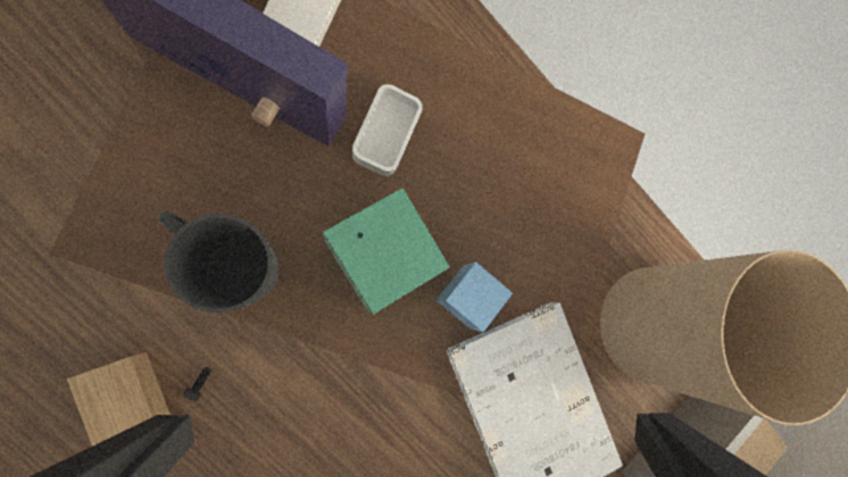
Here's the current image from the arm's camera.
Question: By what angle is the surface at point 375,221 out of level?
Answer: 0°

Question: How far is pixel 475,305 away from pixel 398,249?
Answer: 9.6 centimetres

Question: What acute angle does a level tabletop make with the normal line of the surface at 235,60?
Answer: 0°

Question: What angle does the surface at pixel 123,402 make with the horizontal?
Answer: 0°

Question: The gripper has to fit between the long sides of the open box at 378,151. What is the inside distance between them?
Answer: 4.0 centimetres

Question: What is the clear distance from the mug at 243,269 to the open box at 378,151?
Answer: 11.8 centimetres

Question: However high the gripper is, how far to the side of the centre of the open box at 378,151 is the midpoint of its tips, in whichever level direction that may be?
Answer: 19.9 centimetres

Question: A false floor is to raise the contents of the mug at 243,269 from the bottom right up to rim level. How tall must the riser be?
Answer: 9.2 centimetres

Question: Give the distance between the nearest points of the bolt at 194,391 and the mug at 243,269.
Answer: 6.0 centimetres

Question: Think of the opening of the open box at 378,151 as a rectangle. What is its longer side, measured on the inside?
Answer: 7.6 centimetres

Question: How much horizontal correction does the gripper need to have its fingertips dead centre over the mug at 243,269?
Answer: 11.6 centimetres

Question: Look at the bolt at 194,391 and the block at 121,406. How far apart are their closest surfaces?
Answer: 1.8 centimetres

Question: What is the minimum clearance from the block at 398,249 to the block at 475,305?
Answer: 2.1 centimetres

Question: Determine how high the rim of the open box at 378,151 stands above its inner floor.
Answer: 1.7 centimetres

